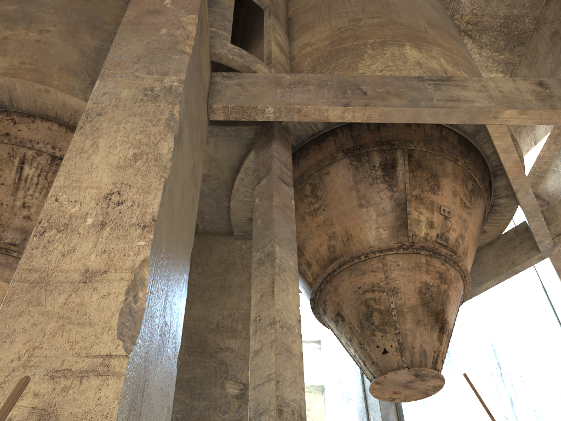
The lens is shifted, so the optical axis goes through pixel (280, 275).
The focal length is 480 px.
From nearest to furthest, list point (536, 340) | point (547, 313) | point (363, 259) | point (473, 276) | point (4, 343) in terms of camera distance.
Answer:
point (4, 343) < point (363, 259) < point (473, 276) < point (547, 313) < point (536, 340)

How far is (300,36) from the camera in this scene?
6.70 metres

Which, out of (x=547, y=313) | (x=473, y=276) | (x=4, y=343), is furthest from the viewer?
(x=547, y=313)

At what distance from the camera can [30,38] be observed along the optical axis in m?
5.83

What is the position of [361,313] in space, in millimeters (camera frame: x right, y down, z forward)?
(904, 427, 5388)

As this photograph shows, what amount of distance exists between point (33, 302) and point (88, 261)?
0.31 m

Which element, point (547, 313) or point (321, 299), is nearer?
point (321, 299)

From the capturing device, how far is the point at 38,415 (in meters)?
1.88

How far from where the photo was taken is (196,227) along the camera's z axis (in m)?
7.25

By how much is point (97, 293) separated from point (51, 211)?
2.16ft

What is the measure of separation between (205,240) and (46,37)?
3254 millimetres

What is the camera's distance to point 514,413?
4583cm

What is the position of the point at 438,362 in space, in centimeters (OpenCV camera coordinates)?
(171, 94, 523)

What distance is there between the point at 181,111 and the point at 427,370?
3513 millimetres

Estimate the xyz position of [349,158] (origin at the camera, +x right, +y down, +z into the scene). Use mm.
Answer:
(821, -1391, 5702)

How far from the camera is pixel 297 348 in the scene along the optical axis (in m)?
3.91

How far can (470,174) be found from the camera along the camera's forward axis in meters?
5.95

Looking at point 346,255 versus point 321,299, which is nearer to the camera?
point 346,255

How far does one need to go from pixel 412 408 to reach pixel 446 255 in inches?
1690

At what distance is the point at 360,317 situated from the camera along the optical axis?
17.7 feet

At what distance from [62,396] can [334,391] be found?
1729 inches

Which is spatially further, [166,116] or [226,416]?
[226,416]

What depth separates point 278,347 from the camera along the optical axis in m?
3.74
